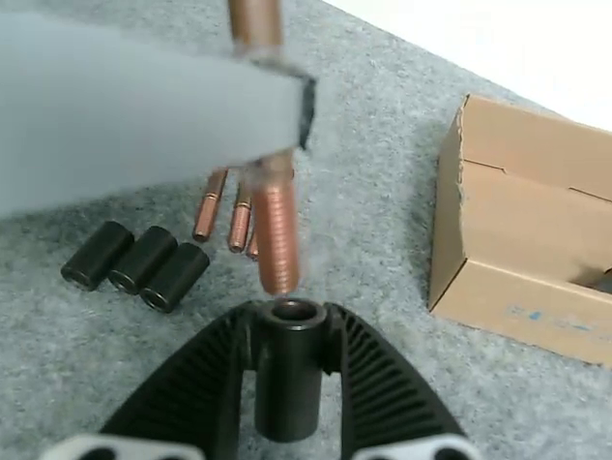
Operator: Looking from the camera, how much further away is pixel (535,415) than the sleeve at (288,381) (m)? Leave out the unit.
Robot: 0.090
Operator: Range to pixel (388,45) (m)? Leave out the unit.
Robot: 0.448
Operator: Compute the depth of pixel (162,399) in camera coordinates. In m, please. Leave out the unit.
Robot: 0.084
Operator: How far off is pixel (558,204) from whoever took this picture (m)? Leave out the unit.
Robot: 0.312
Operator: So how far away from us is pixel (480,155) in this picture (m)? Leave out the unit.
Robot: 0.323
